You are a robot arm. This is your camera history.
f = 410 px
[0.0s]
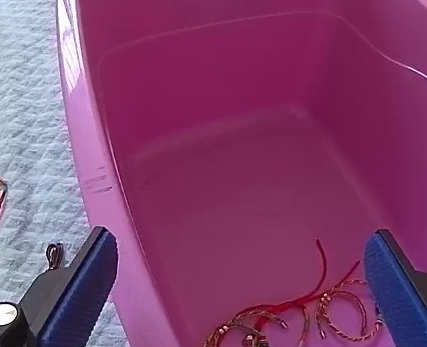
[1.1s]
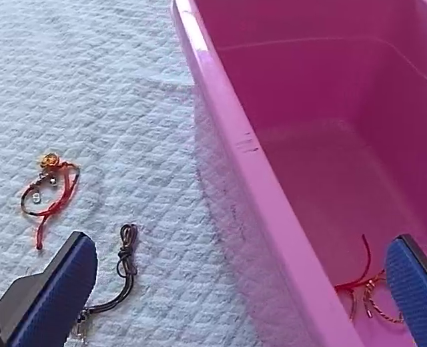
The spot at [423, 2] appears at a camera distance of 0.332 m.
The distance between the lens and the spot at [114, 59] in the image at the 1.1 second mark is 0.498 m.
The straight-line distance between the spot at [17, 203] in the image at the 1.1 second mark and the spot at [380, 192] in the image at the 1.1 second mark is 0.378 m.
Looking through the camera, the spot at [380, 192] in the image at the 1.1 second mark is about 0.424 m away.
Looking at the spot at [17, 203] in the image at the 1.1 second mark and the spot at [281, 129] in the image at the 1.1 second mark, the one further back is the spot at [281, 129] in the image at the 1.1 second mark.
